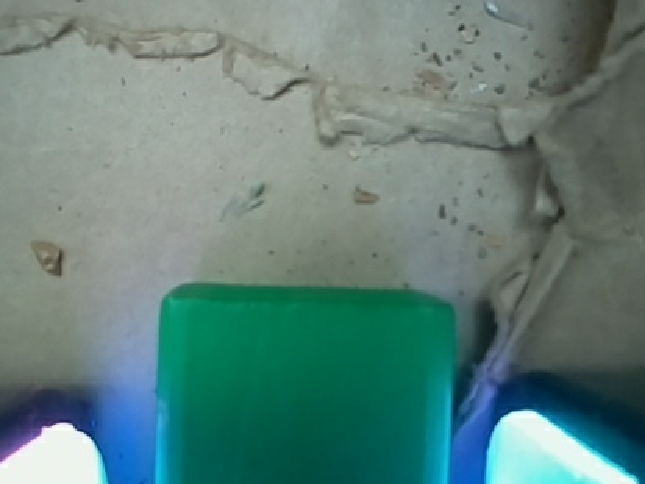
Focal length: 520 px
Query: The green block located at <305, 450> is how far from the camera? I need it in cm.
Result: The depth is 5.0 centimeters.
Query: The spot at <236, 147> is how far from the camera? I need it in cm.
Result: The depth is 6.2 centimeters.
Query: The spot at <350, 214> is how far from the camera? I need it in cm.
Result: The depth is 6.2 centimeters.
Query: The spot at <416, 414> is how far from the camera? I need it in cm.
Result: The depth is 5.0 centimeters.
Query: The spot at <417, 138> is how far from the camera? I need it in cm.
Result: The depth is 6.2 centimeters.
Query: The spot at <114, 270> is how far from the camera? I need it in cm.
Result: The depth is 6.1 centimeters.
